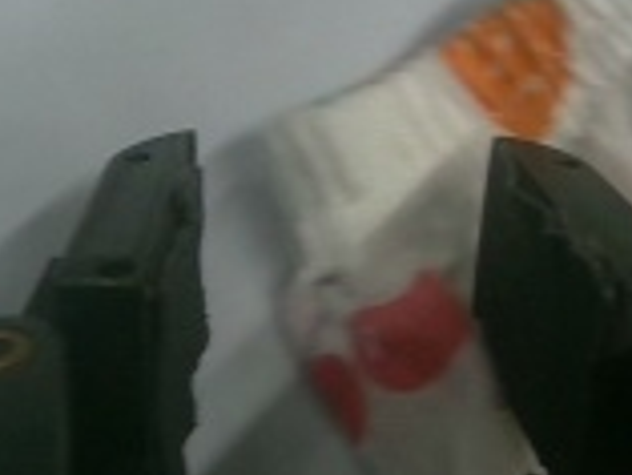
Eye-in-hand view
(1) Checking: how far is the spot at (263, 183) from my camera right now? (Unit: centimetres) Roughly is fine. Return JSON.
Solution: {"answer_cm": 10}
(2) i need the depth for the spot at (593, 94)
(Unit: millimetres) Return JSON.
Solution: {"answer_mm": 110}
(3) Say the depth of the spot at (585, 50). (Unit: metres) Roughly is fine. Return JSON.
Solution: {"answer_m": 0.11}
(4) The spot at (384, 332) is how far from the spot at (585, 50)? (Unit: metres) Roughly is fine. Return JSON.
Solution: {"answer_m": 0.05}
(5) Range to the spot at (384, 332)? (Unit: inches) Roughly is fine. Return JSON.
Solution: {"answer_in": 4}
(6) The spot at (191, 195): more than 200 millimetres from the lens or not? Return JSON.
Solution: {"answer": false}
